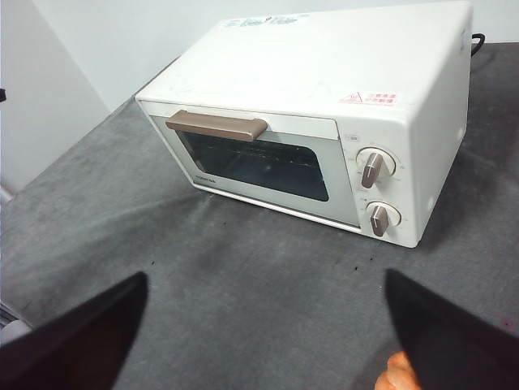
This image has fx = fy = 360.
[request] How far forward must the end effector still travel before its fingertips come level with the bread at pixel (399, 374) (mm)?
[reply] About 129 millimeters
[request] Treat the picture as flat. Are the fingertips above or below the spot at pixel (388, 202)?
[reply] Below
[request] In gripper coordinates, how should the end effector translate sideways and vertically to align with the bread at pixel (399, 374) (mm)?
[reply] 111 millimeters right; 182 millimeters down
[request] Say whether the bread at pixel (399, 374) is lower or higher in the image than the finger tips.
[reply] Lower
